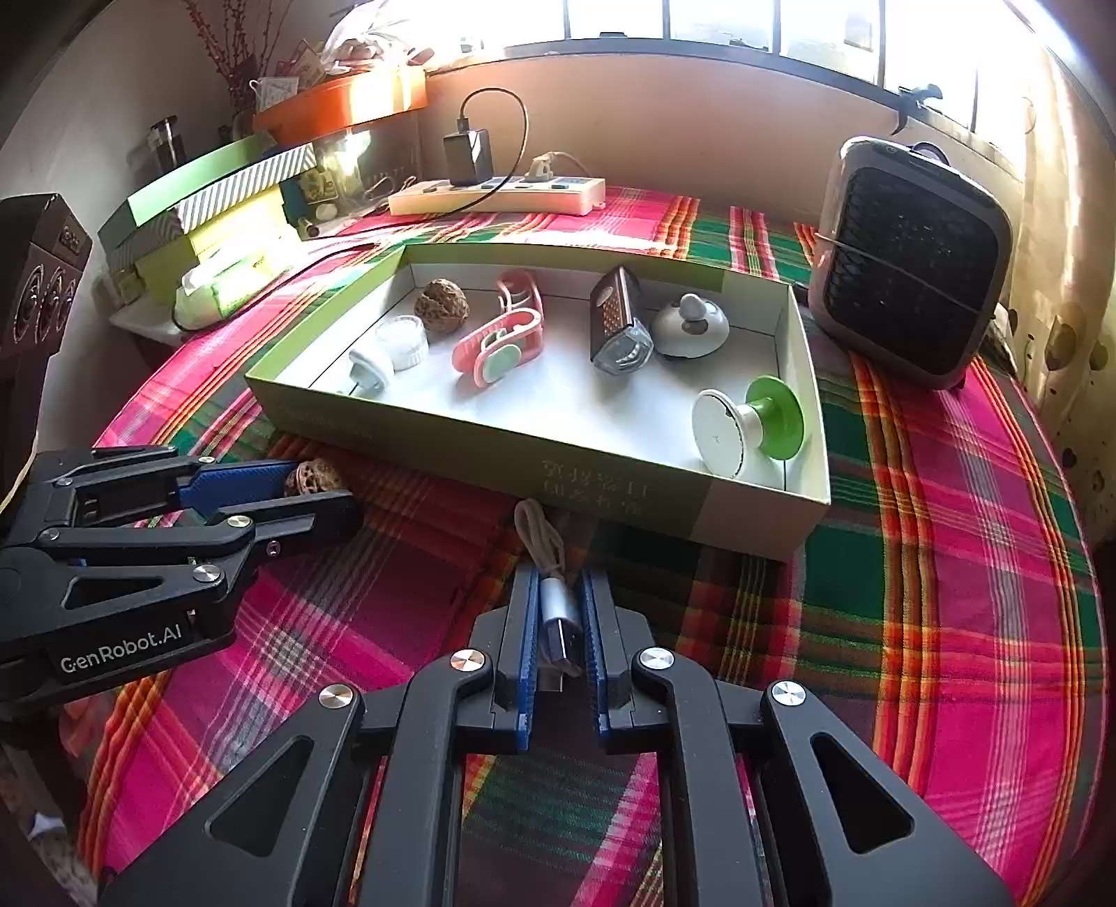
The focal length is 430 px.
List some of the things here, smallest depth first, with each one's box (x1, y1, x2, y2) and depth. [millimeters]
green and white spool: [691, 376, 804, 479]; 141 mm
shallow cardboard box: [247, 243, 830, 560]; 174 mm
white round knob: [651, 293, 730, 359]; 188 mm
pink clip: [451, 271, 543, 388]; 190 mm
white plastic cap: [375, 315, 428, 372]; 199 mm
white power strip: [388, 177, 605, 216]; 353 mm
black power adapter: [444, 116, 494, 186]; 369 mm

